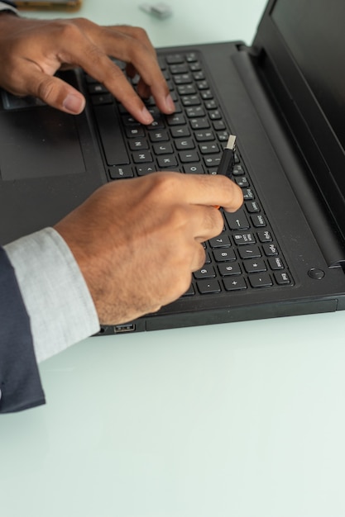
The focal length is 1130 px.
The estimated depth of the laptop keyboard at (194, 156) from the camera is 127.4 centimeters.
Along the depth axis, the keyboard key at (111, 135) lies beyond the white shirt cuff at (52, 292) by 27.2 centimeters.
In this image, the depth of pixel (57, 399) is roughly 107.8 centimeters.
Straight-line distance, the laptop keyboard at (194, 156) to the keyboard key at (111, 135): 10.1 centimeters.
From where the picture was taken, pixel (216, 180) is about 107.8 centimeters away.
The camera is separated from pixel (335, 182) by 121.3 centimeters.
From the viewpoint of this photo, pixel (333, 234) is 119.4 centimeters away.
